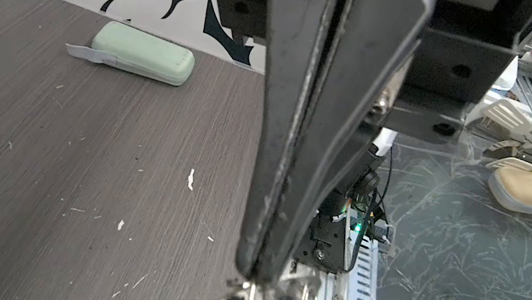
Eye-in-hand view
Input: How long is the pale green case at its longest point?
Output: around 174 mm
Input: I'm about to grab the pale green case. How wide is it?
Output: Looks like 71 mm.
Input: Please tell me the depth of the pale green case as seen from the camera.
Output: 641 mm from the camera.
